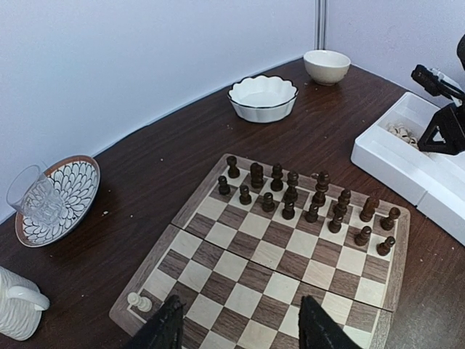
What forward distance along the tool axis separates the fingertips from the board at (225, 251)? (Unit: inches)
6.0 inches

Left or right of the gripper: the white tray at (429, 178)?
right

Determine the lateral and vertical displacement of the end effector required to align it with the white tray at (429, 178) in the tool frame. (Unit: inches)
right by 12.3 inches; down by 1.7 inches

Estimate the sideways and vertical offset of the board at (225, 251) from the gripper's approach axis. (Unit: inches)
left by 0.7 inches; down by 3.9 inches

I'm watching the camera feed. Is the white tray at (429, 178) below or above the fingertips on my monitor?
above

